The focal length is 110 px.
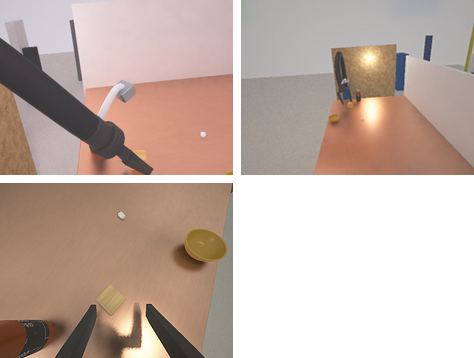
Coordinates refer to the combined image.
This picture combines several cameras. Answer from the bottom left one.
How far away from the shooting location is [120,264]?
0.777 feet

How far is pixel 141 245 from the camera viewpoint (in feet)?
0.857

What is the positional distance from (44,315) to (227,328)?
1.231 metres

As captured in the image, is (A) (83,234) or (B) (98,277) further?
(A) (83,234)

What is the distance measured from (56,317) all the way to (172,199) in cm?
43.0

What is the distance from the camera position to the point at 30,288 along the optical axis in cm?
20.7

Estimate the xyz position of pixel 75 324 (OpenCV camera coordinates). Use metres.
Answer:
(-0.072, 0.095, 0.184)

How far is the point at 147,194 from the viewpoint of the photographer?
13.47 inches

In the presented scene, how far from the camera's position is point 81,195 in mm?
331

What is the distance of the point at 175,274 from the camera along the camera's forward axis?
0.232 metres

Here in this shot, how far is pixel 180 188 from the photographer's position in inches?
14.18

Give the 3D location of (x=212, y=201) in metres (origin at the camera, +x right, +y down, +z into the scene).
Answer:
(0.284, -0.205, 0.337)

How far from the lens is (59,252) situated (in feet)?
0.801

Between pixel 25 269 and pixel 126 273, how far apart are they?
0.215 meters

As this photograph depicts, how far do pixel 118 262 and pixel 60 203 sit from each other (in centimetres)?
25.8

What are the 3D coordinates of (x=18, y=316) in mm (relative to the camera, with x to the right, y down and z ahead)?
(-176, 83, 185)

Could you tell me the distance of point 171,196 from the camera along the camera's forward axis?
34.2 centimetres

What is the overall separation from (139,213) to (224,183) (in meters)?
0.325

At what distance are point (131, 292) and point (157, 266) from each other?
0.270ft
